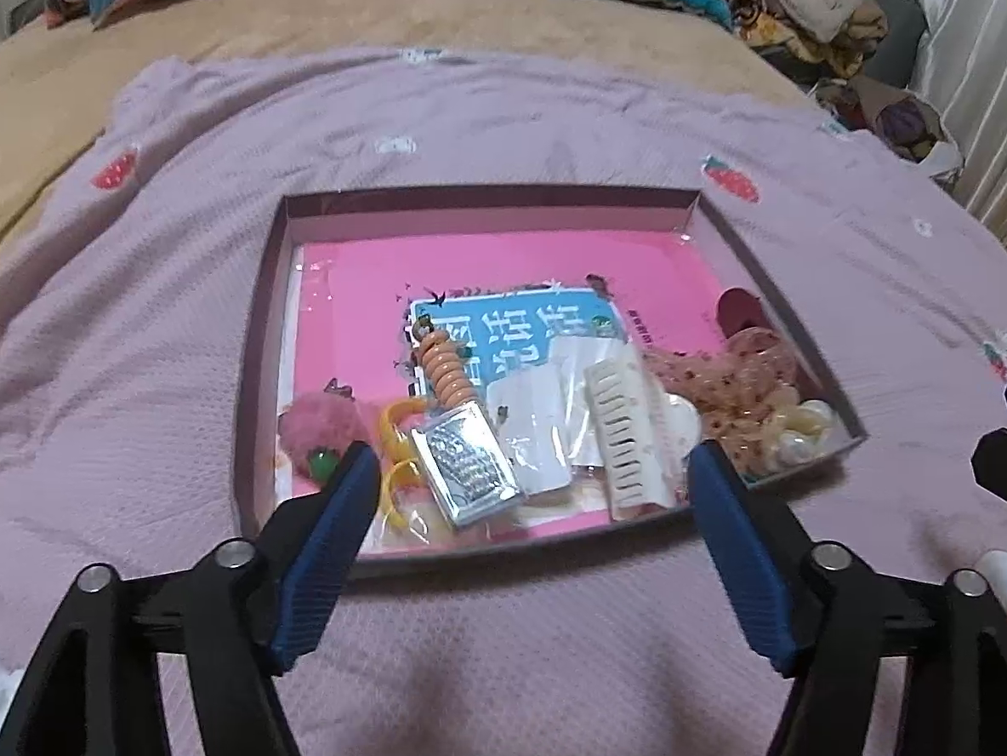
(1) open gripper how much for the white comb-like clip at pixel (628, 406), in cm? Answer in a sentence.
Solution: The white comb-like clip at pixel (628, 406) is approximately 3.1 cm in width.
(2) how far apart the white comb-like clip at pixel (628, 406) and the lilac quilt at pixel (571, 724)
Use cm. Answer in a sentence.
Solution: A straight line from the white comb-like clip at pixel (628, 406) to the lilac quilt at pixel (571, 724) would be 13.8 cm long.
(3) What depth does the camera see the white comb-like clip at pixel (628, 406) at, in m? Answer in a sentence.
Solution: From the lens, the white comb-like clip at pixel (628, 406) is about 0.220 m away.
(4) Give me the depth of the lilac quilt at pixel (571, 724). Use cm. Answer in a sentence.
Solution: The lilac quilt at pixel (571, 724) lies at roughly 16.0 cm from the camera.
